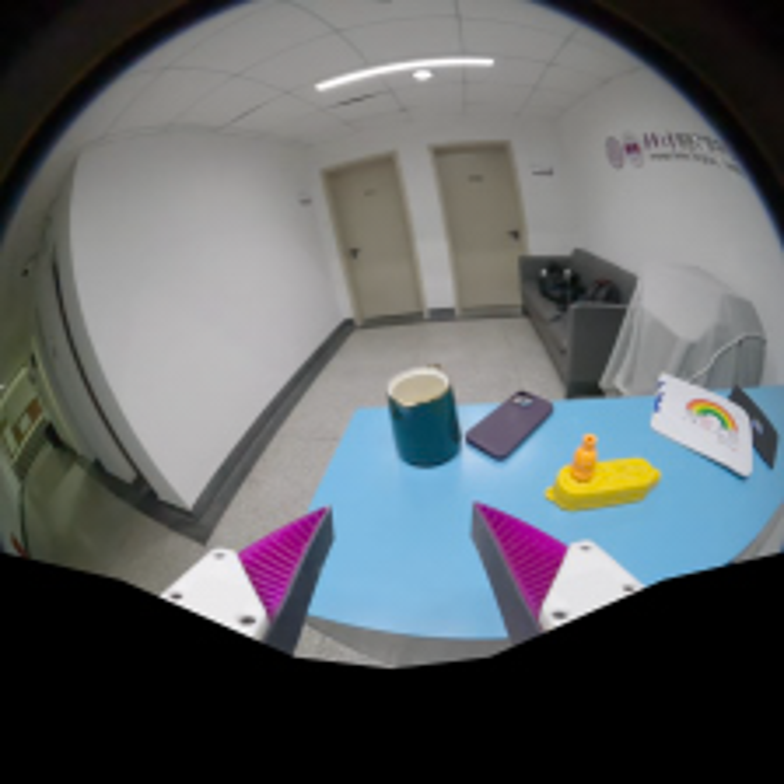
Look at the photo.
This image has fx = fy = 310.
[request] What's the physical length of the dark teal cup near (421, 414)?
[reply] approx. 149 mm
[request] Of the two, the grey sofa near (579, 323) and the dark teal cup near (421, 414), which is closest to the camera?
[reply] the dark teal cup
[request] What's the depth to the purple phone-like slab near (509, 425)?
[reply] approx. 469 mm
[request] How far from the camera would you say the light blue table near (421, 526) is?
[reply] approx. 358 mm
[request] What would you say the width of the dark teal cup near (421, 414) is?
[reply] approx. 87 mm
